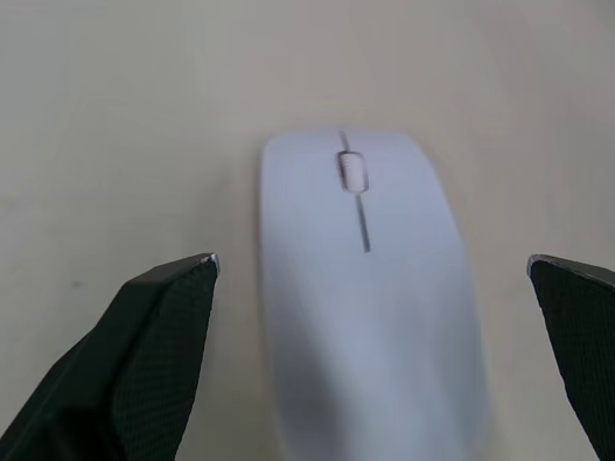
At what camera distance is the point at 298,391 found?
108 mm

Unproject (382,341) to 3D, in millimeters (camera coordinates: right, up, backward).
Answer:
(18, -26, -110)

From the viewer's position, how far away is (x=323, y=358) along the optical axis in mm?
109

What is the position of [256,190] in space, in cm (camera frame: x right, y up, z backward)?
(-1.6, 1.2, -14.3)

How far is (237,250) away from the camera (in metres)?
0.13

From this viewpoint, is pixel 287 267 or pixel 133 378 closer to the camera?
pixel 133 378

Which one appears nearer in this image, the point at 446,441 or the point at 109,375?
the point at 109,375

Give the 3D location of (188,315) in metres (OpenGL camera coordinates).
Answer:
(-0.021, -0.015, -0.082)

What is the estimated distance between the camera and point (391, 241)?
4.91 inches

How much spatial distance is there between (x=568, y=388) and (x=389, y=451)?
4.0 centimetres

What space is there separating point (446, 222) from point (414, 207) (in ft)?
0.03

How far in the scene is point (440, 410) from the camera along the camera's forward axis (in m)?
0.10

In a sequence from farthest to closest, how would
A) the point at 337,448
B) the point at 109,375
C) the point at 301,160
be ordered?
the point at 301,160 → the point at 337,448 → the point at 109,375

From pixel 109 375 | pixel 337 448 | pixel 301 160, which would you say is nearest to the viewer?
pixel 109 375

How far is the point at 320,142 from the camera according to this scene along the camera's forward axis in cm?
15.0

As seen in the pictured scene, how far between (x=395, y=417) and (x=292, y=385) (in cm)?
2.5

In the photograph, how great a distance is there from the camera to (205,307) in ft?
0.30

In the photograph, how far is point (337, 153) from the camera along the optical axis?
5.77 inches

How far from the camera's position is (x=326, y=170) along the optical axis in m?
0.14

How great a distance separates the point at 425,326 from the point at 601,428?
0.05 meters

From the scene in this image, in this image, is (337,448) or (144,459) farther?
(337,448)

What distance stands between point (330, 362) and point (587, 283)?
5.8 cm
